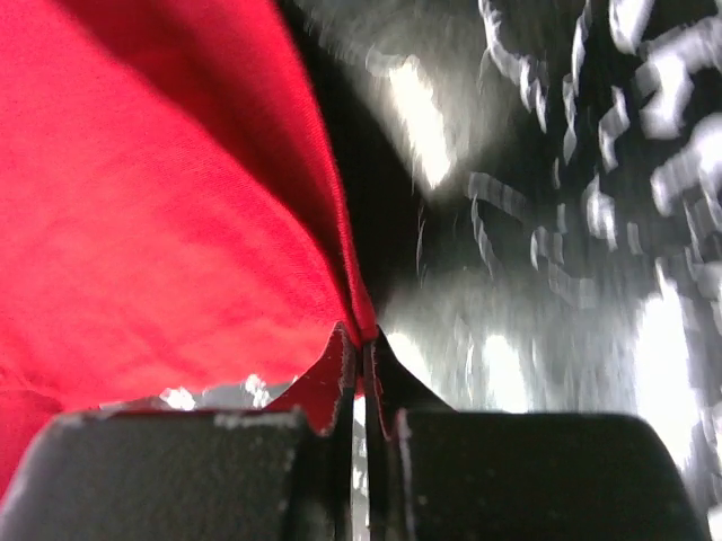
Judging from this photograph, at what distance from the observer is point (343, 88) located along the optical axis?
4.87 inches

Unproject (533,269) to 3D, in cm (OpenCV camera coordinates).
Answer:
(5.0, -0.2, 13.2)

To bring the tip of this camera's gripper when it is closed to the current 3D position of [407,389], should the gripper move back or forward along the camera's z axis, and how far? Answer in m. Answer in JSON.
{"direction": "back", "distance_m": 0.060}

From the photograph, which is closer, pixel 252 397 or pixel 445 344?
pixel 445 344

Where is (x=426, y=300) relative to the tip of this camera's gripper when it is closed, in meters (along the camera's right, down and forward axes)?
(0.024, -0.010, 0.008)

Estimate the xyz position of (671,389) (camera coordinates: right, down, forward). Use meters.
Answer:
(0.095, 0.036, 0.136)

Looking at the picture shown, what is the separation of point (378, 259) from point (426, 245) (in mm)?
20

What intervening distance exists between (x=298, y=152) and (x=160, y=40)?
5.2cm

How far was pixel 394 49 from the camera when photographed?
0.112m

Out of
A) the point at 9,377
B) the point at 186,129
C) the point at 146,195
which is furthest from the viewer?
the point at 9,377

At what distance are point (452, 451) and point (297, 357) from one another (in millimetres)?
162

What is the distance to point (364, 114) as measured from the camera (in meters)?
0.126

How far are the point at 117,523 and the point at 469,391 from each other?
161mm

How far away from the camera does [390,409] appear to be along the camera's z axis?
0.256 ft

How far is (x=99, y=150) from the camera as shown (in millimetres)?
160

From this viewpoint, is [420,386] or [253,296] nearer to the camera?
[420,386]

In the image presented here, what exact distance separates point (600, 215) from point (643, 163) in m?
0.016

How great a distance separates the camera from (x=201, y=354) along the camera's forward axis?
21.0cm

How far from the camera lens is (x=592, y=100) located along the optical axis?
0.329 feet

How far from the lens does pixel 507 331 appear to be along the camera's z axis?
150 millimetres

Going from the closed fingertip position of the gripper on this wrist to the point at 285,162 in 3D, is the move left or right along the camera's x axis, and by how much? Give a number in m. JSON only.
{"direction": "left", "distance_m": 0.023}

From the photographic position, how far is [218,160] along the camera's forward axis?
14.6cm

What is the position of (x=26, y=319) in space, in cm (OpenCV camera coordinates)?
(-18.6, 2.4, 24.0)

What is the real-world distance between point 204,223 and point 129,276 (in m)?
0.059

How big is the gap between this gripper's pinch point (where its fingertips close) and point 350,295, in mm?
13

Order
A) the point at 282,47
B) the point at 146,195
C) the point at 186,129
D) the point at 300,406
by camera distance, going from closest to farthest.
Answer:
the point at 300,406 < the point at 282,47 < the point at 186,129 < the point at 146,195
